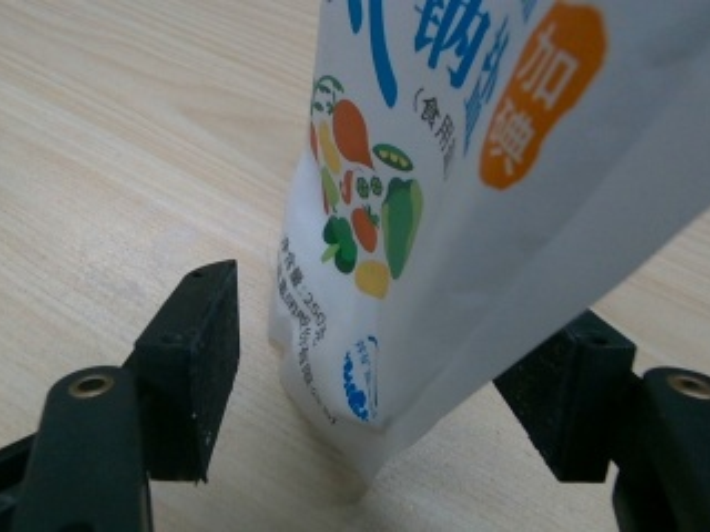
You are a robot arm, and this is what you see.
(1) Depth check: which is nearer the camera, the point at [606, 413] or the point at [460, 451]?
Solution: the point at [606, 413]
(2) How much distance separates the camera from the point at [169, 490]? Use centimeters.
Solution: 12.2 cm
(3) How far does the camera sit from the point at [307, 291]? Use centimeters.
Solution: 12.6 cm
(4) Please tell me the depth of the point at [80, 238] as seen from the camera. Use centimeters.
Solution: 15.9 cm
(5) How far from the camera would you say the point at [367, 304] is? Use centimeters.
Solution: 10.6 cm
(6) Estimate depth: the point at [389, 216]. Use centimeters.
Solution: 7.6 cm
